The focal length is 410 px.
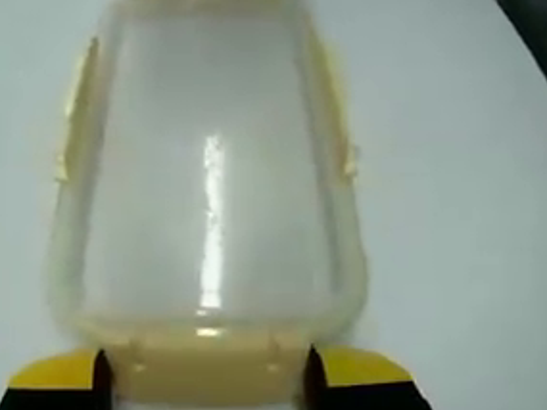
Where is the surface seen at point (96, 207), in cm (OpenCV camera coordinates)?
(-6.8, 0.2, 14.7)

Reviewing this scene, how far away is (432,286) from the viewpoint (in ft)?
0.497

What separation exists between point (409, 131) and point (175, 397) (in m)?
0.150

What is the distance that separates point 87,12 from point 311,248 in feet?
0.594

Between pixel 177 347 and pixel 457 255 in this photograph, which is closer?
pixel 177 347

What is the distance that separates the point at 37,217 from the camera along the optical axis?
14.3 cm

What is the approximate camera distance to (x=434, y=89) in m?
0.199

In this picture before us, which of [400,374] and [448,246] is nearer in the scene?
[400,374]

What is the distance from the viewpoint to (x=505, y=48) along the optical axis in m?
0.227

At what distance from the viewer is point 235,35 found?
0.649 feet

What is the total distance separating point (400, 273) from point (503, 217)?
64 mm

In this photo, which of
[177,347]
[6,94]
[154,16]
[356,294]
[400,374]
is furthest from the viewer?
[154,16]

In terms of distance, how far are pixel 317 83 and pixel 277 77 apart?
20 mm

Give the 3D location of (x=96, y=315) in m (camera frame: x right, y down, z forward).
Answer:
(-0.060, 0.040, 0.130)

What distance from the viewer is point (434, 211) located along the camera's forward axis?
166mm

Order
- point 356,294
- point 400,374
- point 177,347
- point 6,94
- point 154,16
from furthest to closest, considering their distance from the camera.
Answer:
point 154,16
point 6,94
point 356,294
point 177,347
point 400,374

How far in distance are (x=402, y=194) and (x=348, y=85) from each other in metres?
0.061

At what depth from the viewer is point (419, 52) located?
21.1 cm

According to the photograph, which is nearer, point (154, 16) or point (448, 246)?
point (448, 246)

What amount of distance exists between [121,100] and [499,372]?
0.203 metres

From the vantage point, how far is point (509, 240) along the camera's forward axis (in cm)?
16.5

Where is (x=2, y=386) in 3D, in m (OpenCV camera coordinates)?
(-0.093, 0.069, 0.112)

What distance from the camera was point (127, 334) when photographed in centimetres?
12.4
